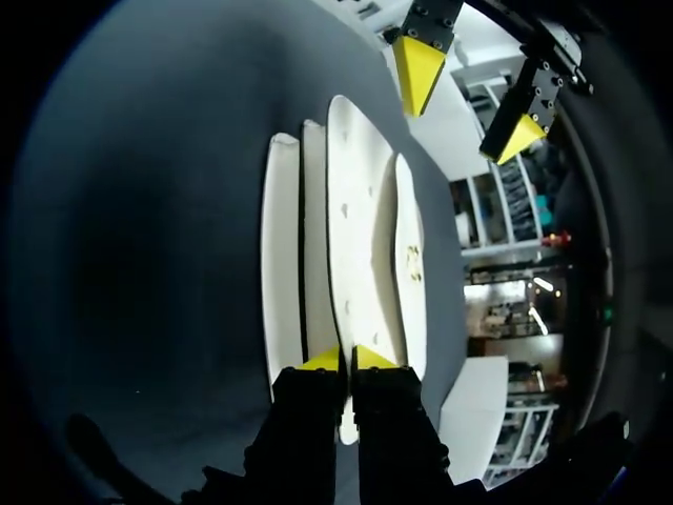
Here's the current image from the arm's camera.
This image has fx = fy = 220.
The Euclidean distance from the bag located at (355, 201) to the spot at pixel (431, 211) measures 13.5 inches.
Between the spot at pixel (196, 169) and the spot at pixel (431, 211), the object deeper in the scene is the spot at pixel (431, 211).
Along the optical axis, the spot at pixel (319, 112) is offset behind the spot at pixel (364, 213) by 2.4 inches.
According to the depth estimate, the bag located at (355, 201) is 4.8 inches from the camera.
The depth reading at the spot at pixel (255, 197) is 5.1 inches.
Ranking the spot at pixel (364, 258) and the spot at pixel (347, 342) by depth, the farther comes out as the spot at pixel (364, 258).
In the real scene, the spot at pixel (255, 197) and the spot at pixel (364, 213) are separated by 2.8 inches, point to point.
